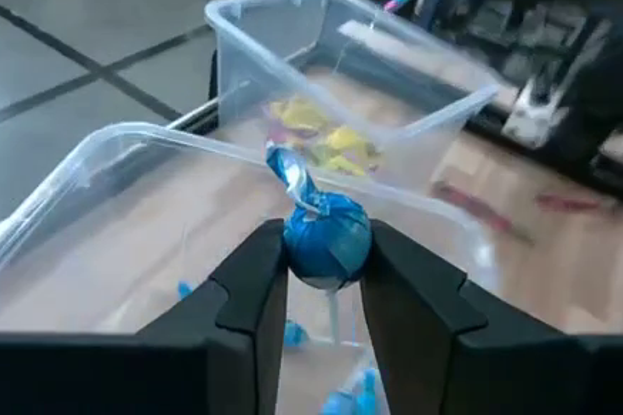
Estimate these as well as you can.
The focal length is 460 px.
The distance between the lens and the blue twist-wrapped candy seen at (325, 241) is 9.1 cm.
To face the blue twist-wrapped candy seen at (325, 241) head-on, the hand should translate 0.2 cm left and 1.0 cm up.
